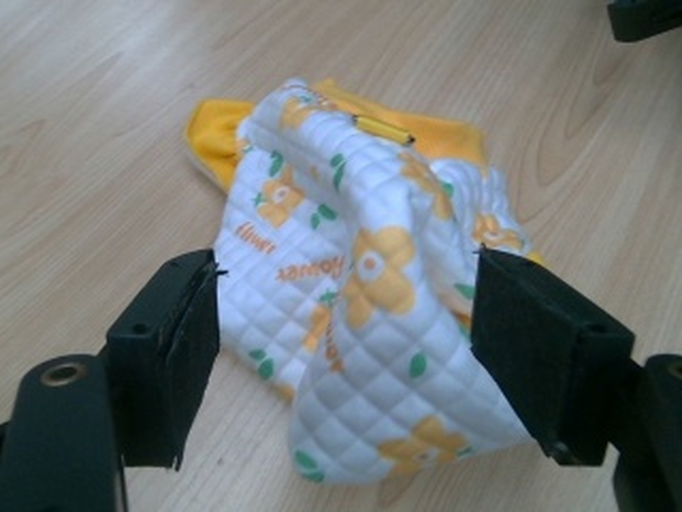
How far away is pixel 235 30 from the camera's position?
1.017ft

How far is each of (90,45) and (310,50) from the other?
0.496ft

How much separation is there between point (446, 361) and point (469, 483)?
0.256 feet

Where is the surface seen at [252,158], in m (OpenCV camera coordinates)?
(-0.044, -0.048, 0.224)

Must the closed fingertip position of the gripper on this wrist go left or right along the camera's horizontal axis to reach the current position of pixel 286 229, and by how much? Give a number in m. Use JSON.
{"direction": "left", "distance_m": 0.023}

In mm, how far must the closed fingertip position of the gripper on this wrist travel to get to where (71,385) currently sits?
66

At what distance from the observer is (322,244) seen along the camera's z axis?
19.6 cm

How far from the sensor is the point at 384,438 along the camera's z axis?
0.498ft

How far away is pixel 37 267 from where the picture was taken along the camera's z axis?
0.227 meters

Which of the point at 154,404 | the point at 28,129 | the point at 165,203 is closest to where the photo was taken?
the point at 154,404

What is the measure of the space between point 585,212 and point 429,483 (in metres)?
0.160

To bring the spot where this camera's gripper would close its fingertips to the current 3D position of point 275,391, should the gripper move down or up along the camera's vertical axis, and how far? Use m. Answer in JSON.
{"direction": "down", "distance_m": 0.053}

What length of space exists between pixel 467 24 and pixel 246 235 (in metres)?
0.221

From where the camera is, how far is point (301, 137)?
194 millimetres

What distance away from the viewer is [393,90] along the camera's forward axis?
0.946 feet

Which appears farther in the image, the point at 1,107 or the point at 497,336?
the point at 1,107

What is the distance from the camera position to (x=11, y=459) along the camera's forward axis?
48 mm

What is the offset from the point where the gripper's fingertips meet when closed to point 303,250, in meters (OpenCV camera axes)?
(-0.015, -0.010, 0.084)

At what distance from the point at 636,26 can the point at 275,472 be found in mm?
283

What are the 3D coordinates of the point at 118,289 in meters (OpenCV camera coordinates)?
(-0.112, 0.017, 0.223)

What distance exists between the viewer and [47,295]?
0.722 feet

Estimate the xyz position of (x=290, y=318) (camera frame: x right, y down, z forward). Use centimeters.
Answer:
(-2.1, 2.6, 19.3)

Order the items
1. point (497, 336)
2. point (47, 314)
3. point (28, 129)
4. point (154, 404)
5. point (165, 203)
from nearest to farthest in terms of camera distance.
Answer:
point (154, 404) → point (497, 336) → point (47, 314) → point (165, 203) → point (28, 129)

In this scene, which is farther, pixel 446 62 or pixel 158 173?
pixel 446 62

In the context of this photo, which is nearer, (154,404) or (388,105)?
(154,404)

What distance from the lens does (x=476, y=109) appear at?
0.929 feet

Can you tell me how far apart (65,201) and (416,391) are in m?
0.215
